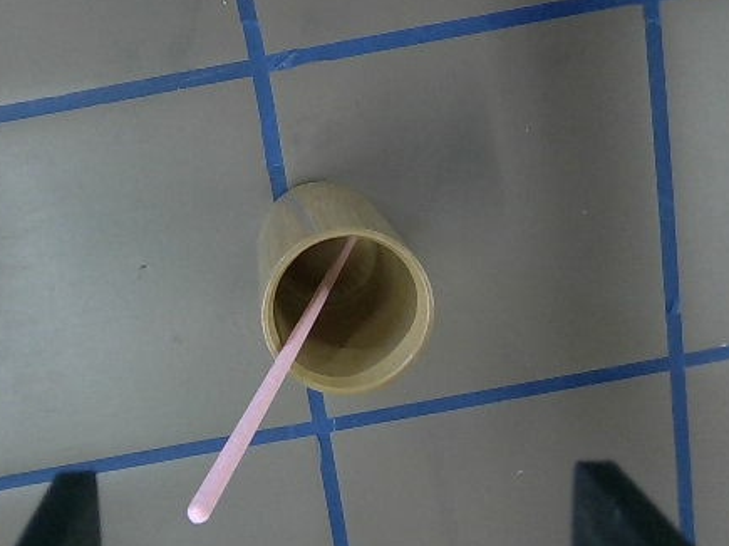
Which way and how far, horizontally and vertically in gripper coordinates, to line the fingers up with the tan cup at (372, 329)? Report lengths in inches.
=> right 1.6 inches, down 1.5 inches
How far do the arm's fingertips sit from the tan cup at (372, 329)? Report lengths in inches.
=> roughly 10.3 inches
